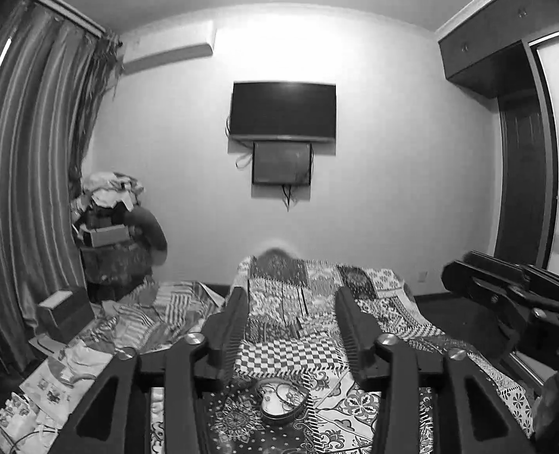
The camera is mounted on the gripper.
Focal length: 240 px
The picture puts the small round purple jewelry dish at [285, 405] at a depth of 0.34 m.
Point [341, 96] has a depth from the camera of 1.54 m.
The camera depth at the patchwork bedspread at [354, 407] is 0.35 m.
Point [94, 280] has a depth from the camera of 1.33 m.
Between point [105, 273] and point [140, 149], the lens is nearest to point [105, 273].
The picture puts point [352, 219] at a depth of 1.70 m.
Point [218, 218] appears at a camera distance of 1.72 m.
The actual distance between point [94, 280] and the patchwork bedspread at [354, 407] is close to 1.79 m.
